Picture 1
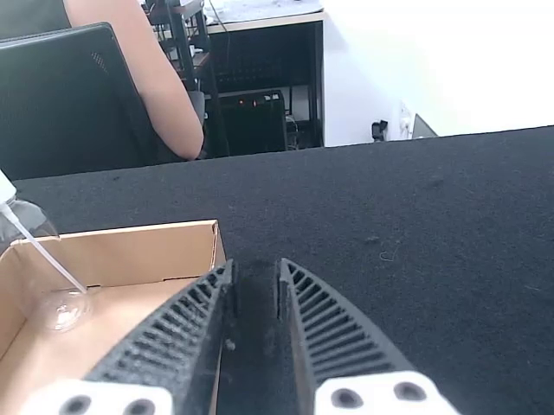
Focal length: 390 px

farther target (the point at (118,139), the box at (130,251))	The point at (118,139)
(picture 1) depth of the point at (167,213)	0.358 meters
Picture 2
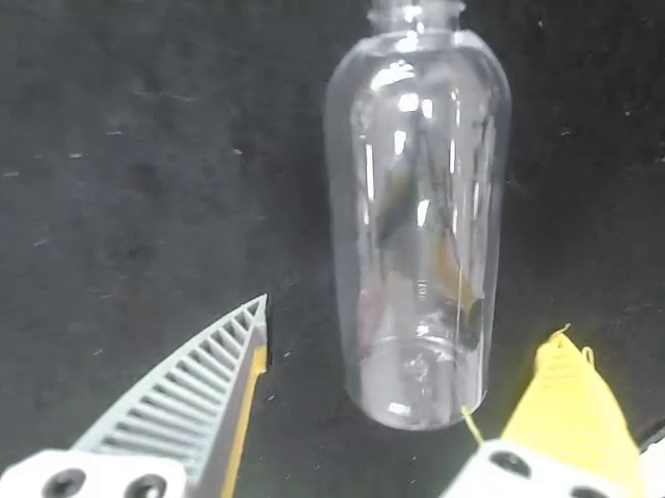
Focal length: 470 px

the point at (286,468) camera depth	0.182 meters
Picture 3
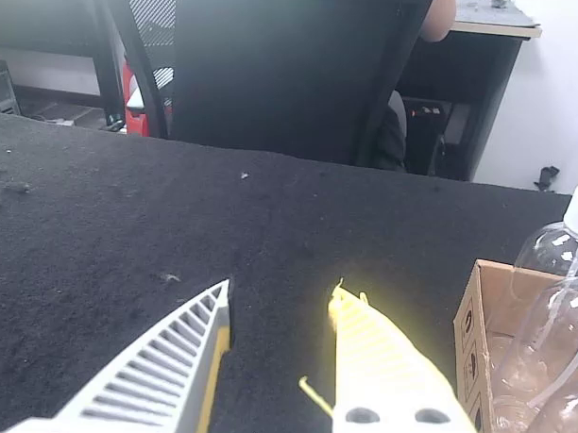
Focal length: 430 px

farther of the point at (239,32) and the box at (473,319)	The point at (239,32)
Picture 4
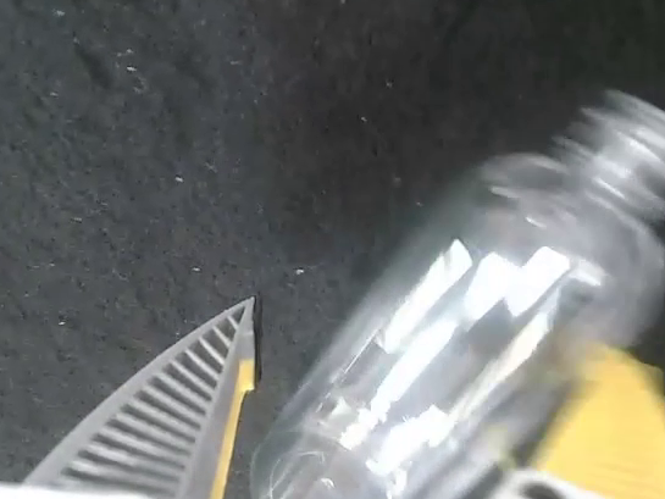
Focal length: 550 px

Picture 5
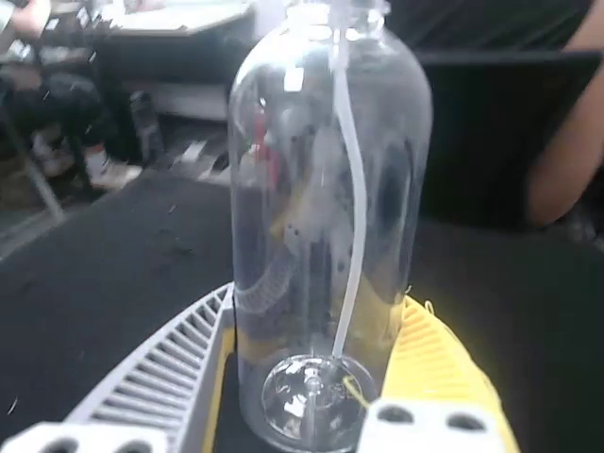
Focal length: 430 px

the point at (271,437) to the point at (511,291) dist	0.324 meters
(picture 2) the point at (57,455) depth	0.075 meters
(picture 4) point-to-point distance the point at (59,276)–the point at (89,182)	0.033 meters
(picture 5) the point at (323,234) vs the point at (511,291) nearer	The point at (323,234)
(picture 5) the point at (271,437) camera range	0.114 meters
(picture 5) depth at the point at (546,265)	0.398 meters
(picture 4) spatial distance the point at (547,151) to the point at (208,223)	0.088 meters
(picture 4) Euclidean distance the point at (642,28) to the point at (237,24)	0.090 meters
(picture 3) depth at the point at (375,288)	0.307 meters
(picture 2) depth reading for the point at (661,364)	0.161 meters
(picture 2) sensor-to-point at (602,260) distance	0.145 meters
